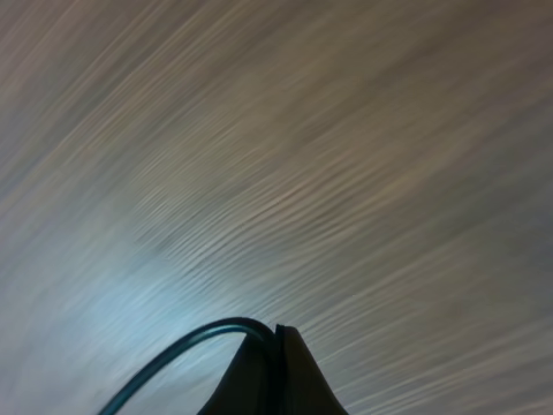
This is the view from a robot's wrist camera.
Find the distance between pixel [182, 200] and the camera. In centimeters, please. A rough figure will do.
Depth: 20 centimeters.
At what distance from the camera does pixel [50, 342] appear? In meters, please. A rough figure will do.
0.24 meters or so.
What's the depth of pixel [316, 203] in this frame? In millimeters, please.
Somewhere near 180 millimeters.
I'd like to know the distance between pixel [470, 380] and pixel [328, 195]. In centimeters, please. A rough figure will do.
~10 centimeters
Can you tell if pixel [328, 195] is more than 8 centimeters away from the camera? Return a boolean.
true
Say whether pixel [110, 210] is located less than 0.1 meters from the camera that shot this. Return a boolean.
false
